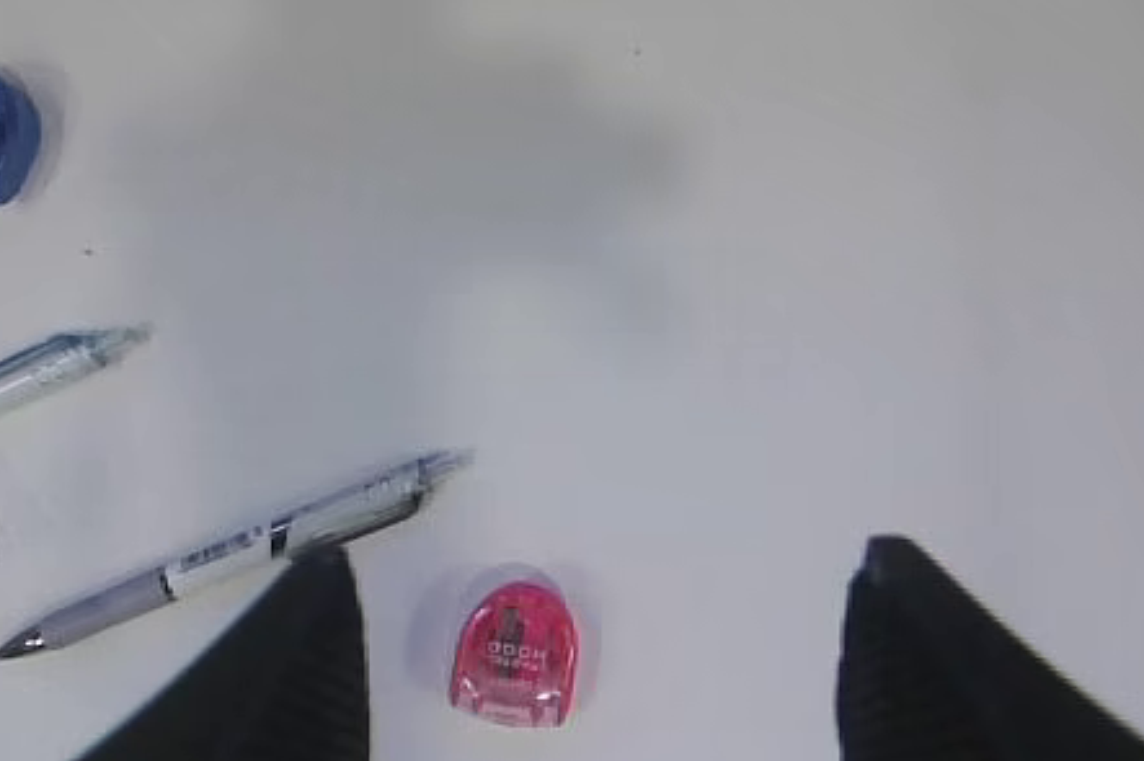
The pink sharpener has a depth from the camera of 37.8 cm.
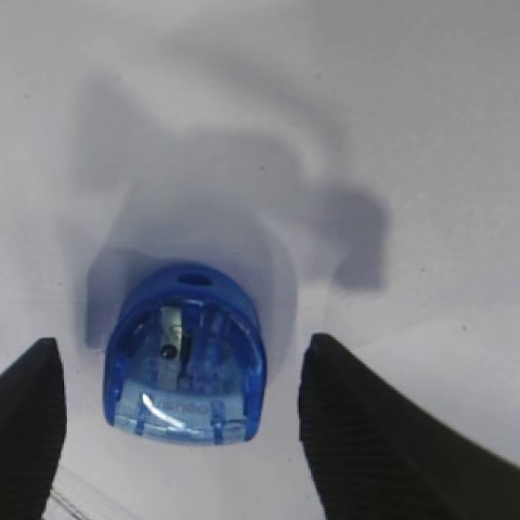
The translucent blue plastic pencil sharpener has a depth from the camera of 12.0 cm.
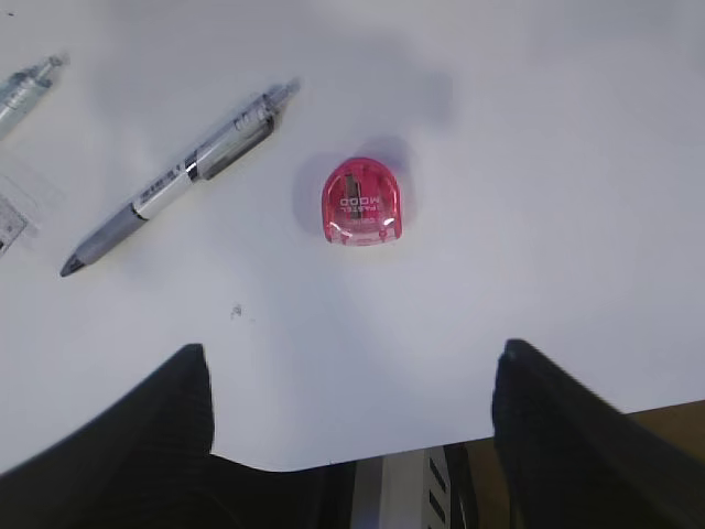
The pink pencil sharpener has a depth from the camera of 24.3 cm.
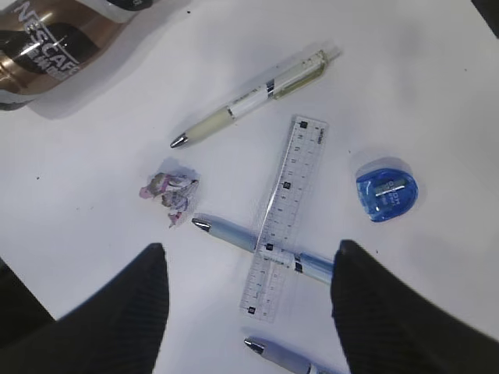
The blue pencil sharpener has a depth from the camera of 28.5 cm.
